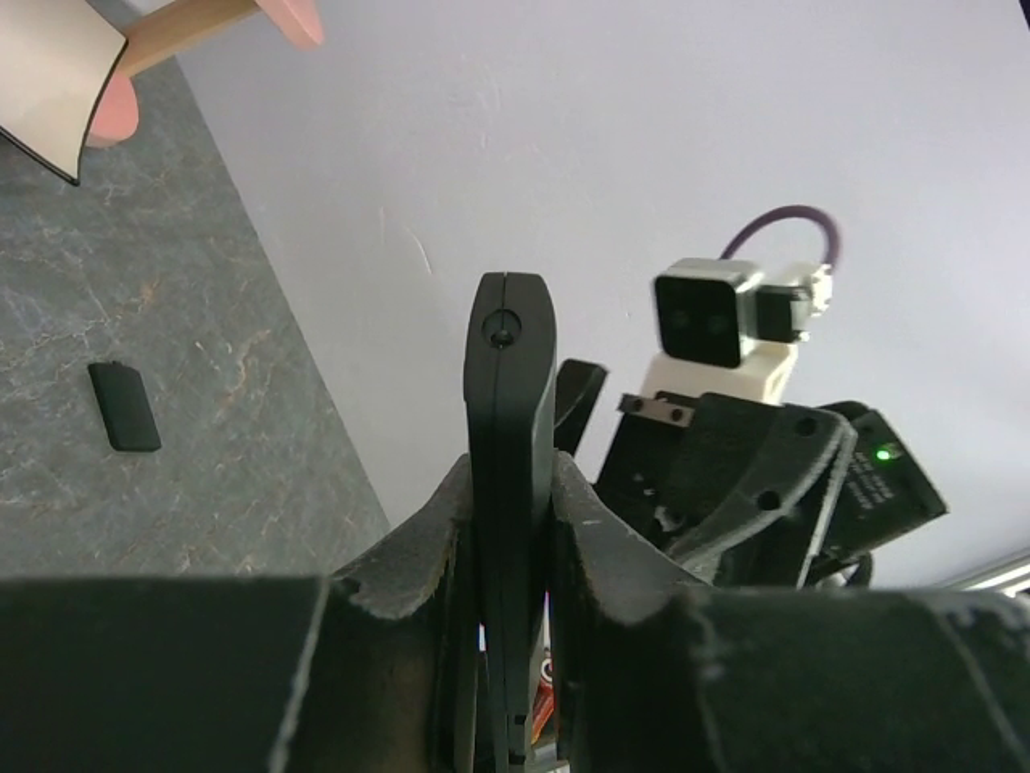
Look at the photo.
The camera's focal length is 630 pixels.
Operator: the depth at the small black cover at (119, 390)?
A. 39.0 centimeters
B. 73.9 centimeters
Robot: A.
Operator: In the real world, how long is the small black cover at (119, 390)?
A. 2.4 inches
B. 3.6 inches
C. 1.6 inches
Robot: A.
